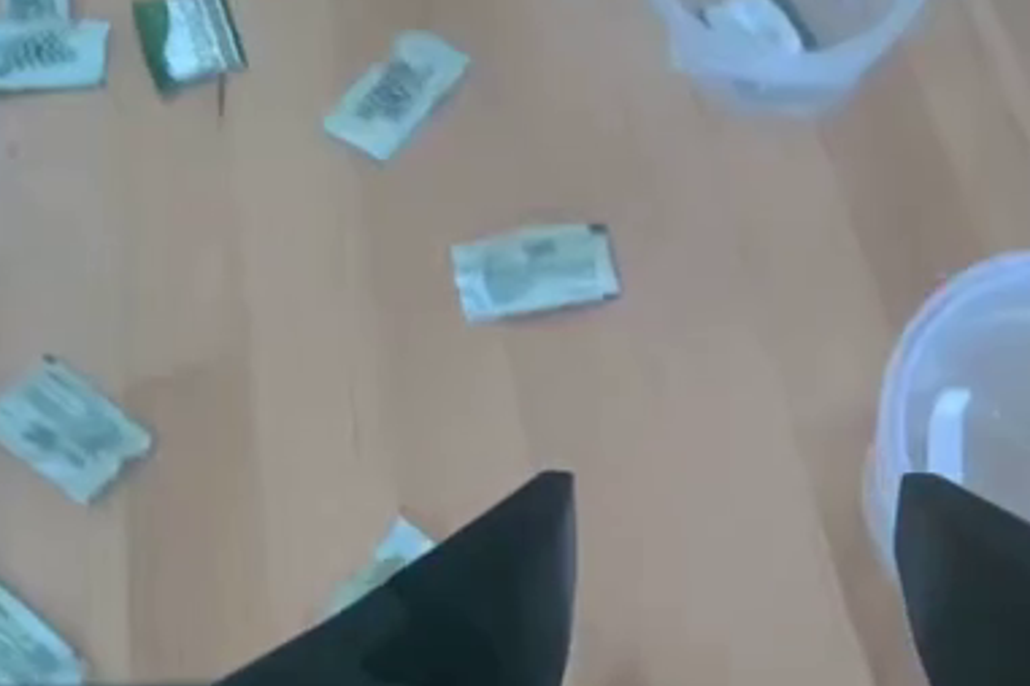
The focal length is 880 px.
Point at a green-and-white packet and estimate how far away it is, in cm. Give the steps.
Position in the image: (539, 268)
Endpoints: (458, 283), (612, 256)
Size in pixels = sqrt((612 - 458)**2 + (283 - 256)**2) = 156 px
Real size ~ 6.0 cm
Distance from the camera = focal length * real size / size in pixels = 880 * 6.0 / 156 = 33.8 cm
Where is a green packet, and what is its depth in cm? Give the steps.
Position in the image: (58, 425)
Endpoints: (36, 467), (98, 392)
Size in pixels = sqrt((98 - 36)**2 + (467 - 392)**2) = 97 px
Real size ~ 3.3 cm
Distance from the camera = focal length * real size / size in pixels = 880 * 3.3 / 97 = 29.9 cm
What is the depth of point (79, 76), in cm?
37.2
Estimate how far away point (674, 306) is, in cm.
33.1
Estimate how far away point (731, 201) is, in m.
0.35
